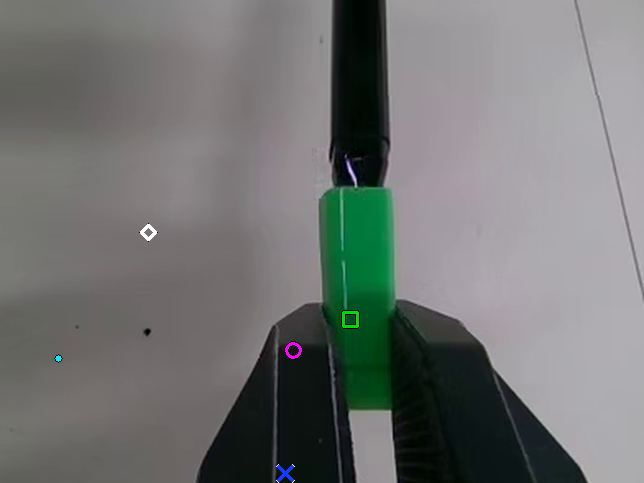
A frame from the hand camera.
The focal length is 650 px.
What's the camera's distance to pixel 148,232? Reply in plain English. Close to 5.8 inches.
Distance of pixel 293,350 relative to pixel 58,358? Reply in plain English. Straight line: 2.8 inches.
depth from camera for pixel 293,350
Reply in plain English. I'd estimate 3.1 inches.
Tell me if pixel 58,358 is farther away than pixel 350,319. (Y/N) Y.
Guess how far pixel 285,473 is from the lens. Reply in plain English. It's 2.5 inches away.
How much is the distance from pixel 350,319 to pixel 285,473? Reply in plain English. It's about 1.5 inches.
